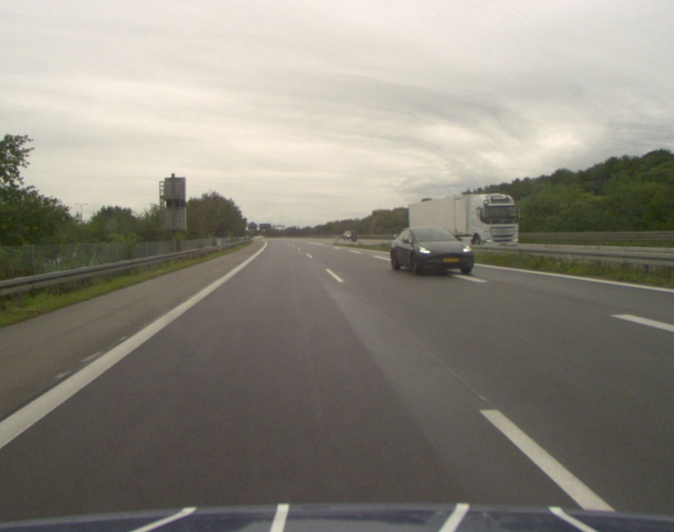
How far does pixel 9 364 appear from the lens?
695 cm

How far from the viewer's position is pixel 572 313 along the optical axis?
10.3 metres

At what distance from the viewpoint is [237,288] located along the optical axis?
16028mm

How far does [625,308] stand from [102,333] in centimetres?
973

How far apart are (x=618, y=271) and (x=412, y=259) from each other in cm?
656

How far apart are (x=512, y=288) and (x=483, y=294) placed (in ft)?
4.12

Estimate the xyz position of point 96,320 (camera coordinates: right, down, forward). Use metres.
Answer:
(-5.03, 1.13, 10.58)

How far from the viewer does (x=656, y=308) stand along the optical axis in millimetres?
10622

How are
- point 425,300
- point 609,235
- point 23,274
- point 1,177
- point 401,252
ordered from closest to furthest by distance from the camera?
point 425,300 → point 23,274 → point 401,252 → point 1,177 → point 609,235

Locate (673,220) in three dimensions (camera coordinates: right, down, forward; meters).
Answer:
(21.83, -3.10, 37.40)

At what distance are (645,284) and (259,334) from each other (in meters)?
10.2

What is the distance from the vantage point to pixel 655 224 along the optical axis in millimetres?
38137

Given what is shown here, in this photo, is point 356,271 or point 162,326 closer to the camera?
point 162,326

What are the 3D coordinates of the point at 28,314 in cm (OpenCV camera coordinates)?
(-668, 105, 1083)

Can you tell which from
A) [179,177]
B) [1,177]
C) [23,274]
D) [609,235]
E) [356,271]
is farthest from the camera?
[609,235]

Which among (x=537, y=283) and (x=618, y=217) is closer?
(x=537, y=283)

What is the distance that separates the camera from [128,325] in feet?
32.7

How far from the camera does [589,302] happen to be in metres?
11.7

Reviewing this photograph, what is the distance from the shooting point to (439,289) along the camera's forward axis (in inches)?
572

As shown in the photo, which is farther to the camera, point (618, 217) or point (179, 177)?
point (618, 217)

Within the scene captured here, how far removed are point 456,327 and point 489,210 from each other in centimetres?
3357

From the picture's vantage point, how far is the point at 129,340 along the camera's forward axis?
852 centimetres

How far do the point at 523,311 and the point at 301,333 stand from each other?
4.49m
